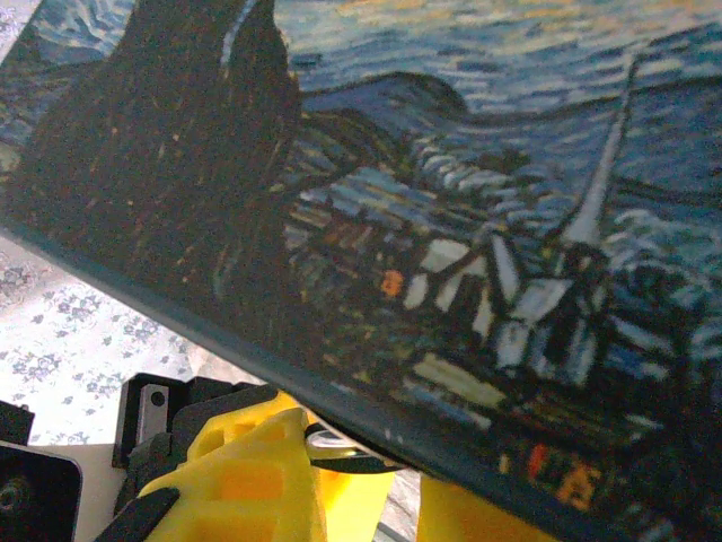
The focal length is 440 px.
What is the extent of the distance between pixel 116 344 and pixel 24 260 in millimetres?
158

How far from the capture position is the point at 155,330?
652 millimetres

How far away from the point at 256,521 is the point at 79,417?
2.193ft

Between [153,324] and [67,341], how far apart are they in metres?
0.11

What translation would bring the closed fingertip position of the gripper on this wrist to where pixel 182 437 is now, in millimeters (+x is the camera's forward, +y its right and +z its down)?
(53, -61, 20)

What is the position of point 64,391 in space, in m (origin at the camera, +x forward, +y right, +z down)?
(0.577, -0.394, 0.158)

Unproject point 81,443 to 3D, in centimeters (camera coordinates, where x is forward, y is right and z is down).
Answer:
(59.4, -38.2, 23.4)

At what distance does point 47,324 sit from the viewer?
560 millimetres

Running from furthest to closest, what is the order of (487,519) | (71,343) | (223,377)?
(71,343), (223,377), (487,519)

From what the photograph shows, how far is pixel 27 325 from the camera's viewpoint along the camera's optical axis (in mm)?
545

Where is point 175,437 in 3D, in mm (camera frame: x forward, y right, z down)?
(147, -63, 56)

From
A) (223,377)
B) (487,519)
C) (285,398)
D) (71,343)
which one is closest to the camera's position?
(487,519)

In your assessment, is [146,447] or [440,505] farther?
[146,447]

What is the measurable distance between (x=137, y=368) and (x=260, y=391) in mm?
582

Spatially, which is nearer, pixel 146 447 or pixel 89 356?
pixel 146 447

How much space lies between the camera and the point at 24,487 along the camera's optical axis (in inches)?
4.51

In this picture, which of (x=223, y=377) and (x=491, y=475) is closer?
(x=491, y=475)

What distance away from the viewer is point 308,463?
0.07 meters

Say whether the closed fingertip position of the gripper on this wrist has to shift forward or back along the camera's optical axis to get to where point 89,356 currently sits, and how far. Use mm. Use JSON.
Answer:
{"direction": "forward", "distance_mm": 501}

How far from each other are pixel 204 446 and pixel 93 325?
21.80 inches

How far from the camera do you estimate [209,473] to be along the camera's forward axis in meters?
0.07

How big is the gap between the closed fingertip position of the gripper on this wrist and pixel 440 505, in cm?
3.6

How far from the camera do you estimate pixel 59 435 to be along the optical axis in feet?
1.89

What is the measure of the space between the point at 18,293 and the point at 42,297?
0.98 inches

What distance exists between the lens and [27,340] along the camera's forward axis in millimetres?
546

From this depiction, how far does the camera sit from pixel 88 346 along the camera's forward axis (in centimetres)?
59.3
